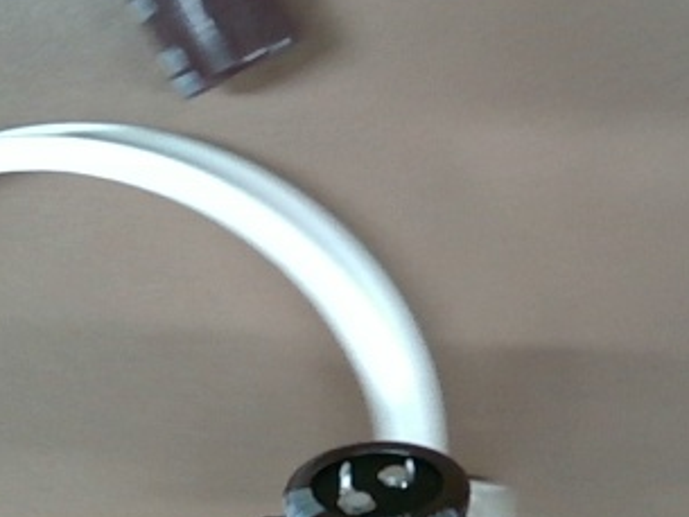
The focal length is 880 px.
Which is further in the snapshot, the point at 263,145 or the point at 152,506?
the point at 152,506

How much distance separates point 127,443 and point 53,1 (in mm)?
109

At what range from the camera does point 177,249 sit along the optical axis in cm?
21.3

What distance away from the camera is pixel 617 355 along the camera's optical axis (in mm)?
209

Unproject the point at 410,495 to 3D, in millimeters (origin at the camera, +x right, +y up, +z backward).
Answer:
(11, -38, -138)

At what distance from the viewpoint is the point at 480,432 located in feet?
0.720

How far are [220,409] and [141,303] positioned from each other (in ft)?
0.109

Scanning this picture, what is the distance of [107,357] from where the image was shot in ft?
0.734

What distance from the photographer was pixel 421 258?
207 millimetres

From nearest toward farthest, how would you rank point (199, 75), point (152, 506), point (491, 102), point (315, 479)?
point (315, 479)
point (199, 75)
point (491, 102)
point (152, 506)

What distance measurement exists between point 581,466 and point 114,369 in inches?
4.76

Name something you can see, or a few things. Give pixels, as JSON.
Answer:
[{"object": "white ring", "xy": [157, 170]}]

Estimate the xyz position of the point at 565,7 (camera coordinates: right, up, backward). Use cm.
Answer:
(4.8, 5.4, -18.6)

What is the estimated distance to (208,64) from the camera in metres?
0.172

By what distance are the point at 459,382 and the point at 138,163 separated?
0.303 feet

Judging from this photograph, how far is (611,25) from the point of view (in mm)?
186

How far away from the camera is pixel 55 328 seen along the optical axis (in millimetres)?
223

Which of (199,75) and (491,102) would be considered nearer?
(199,75)
